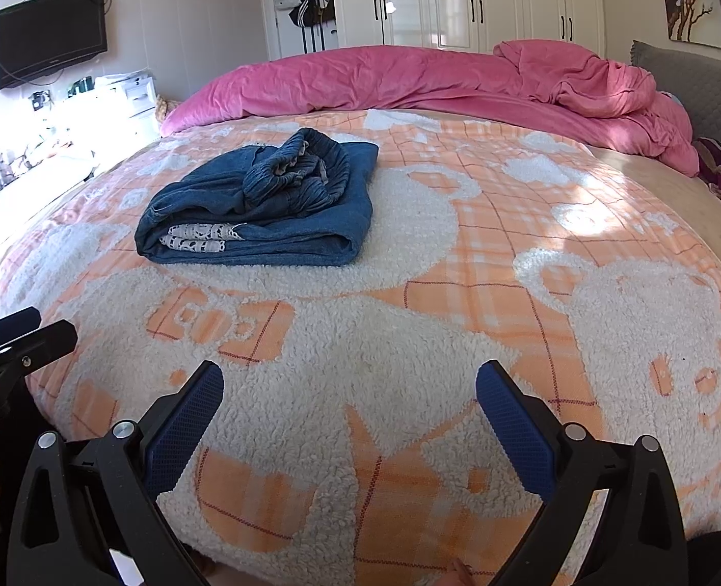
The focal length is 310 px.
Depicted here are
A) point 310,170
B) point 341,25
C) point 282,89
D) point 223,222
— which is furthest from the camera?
point 341,25

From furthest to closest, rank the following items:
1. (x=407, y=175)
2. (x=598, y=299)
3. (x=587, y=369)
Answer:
(x=407, y=175) > (x=598, y=299) > (x=587, y=369)

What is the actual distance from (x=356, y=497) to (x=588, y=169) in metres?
0.52

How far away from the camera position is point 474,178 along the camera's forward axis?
325mm

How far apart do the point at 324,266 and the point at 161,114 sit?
1812 mm

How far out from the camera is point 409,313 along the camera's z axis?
17.2 cm

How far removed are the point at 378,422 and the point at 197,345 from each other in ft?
0.36

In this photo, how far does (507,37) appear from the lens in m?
1.70

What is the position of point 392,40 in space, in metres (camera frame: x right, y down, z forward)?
(0.293, -2.103, 1.988)

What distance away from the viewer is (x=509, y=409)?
8.4 cm

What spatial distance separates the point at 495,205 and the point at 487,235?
0.204 ft

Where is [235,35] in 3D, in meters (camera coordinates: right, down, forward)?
(-1.168, -2.440, 2.057)

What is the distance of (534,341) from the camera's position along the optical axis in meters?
0.14

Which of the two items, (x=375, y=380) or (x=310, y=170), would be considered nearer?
(x=375, y=380)

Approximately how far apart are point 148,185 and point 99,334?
1.111 ft

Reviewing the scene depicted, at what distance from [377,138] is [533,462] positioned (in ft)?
1.57

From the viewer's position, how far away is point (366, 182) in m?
0.28

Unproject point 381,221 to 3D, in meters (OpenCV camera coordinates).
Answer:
(0.017, -0.058, 0.253)

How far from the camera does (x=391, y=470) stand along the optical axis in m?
0.11

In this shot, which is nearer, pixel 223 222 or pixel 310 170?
pixel 223 222

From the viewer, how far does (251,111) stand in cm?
78.0

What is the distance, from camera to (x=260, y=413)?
131 mm

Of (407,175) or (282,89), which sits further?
(282,89)
